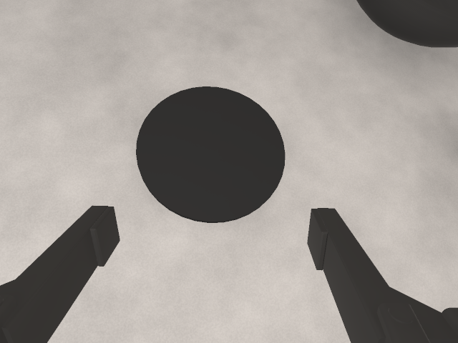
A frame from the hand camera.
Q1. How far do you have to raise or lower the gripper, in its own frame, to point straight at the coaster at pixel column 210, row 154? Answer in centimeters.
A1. up by 0.5 cm

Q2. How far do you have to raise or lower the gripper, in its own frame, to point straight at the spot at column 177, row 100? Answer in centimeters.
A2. up by 3.2 cm

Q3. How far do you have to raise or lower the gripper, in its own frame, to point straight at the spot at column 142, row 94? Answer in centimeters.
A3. up by 3.5 cm

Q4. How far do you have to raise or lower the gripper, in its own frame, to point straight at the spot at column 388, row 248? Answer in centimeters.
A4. down by 4.5 cm

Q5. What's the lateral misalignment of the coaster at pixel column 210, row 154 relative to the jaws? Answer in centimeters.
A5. left by 0.6 cm

